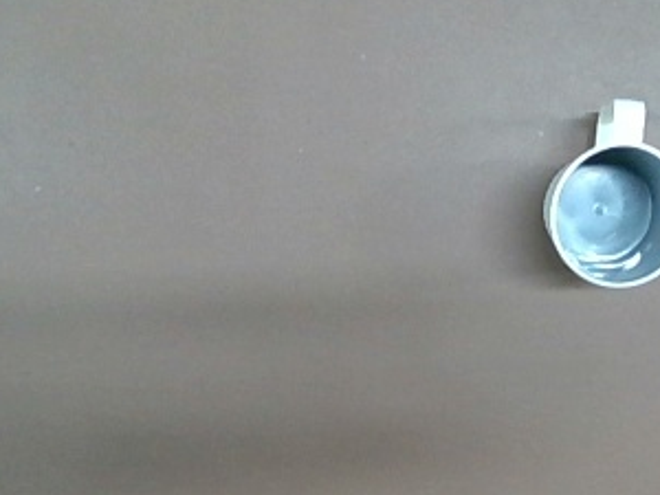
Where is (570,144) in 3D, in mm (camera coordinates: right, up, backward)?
(162, 70, -569)

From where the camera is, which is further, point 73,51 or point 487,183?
point 73,51

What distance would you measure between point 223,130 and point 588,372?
30.1 cm

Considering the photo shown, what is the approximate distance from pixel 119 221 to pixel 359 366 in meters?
0.193

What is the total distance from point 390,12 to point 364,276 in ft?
0.575

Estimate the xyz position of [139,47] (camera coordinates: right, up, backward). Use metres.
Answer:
(-0.122, 0.130, -0.616)

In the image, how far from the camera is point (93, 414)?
0.643m

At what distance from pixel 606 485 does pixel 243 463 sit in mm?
265

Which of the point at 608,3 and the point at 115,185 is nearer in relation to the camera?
the point at 608,3

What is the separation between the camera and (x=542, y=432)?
0.585 meters

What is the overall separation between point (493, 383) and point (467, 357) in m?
0.027

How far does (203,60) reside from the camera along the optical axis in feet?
1.998

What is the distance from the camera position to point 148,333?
63.1 centimetres

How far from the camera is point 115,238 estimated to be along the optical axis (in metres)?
0.630

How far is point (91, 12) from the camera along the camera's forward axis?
62.0 centimetres

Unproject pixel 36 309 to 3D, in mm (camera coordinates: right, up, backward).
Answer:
(-204, -46, -644)

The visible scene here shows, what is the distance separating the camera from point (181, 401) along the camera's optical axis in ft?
2.070

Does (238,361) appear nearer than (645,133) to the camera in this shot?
No

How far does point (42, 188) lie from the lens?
0.636 metres

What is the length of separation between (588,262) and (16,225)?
1.301ft

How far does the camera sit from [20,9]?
628 millimetres
